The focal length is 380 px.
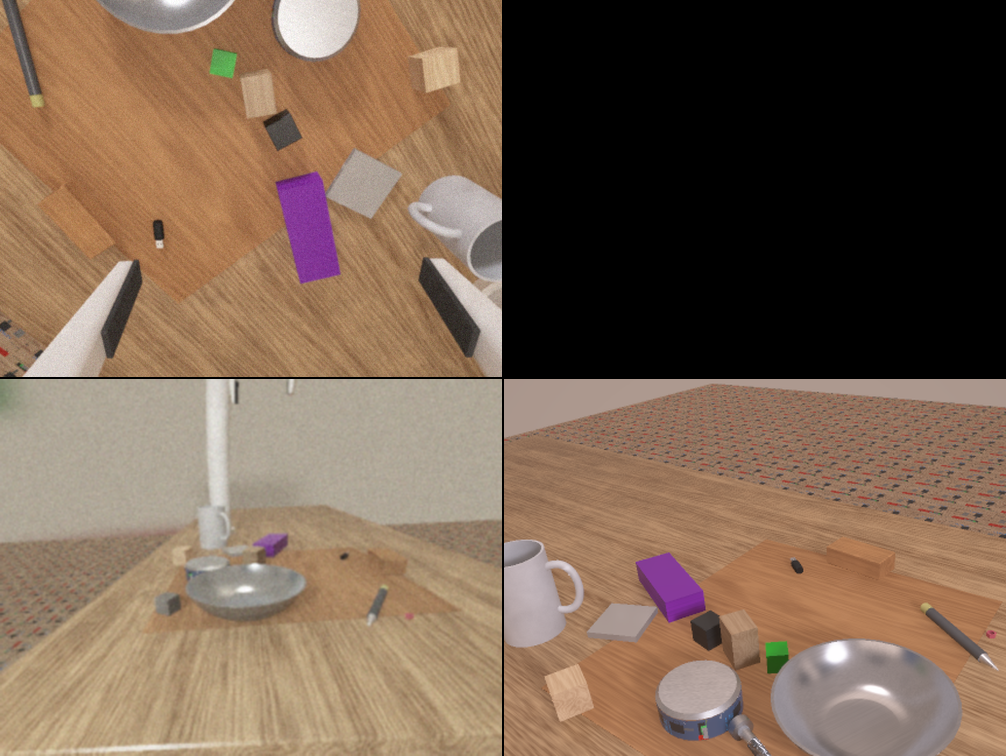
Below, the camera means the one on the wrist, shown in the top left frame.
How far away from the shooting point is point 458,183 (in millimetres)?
455

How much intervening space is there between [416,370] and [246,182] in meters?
0.411

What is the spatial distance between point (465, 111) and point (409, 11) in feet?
0.439

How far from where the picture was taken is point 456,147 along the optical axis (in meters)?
0.465

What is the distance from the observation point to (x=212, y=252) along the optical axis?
0.502 metres

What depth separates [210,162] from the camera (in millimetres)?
456

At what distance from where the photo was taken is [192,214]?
0.480 meters

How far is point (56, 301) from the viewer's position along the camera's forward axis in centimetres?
52.0

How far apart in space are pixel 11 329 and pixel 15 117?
4.374 feet

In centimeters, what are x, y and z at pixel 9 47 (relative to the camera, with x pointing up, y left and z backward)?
(14.8, 25.5, -39.9)

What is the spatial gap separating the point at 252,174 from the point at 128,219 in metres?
0.167

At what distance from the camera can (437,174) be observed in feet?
1.565

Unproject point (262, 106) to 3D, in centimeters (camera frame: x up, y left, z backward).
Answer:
(8.2, -1.2, -38.6)

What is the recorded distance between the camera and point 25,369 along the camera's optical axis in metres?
1.502

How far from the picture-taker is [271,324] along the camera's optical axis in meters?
0.552

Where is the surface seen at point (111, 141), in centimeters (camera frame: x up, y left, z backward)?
(5.4, 16.2, -44.1)
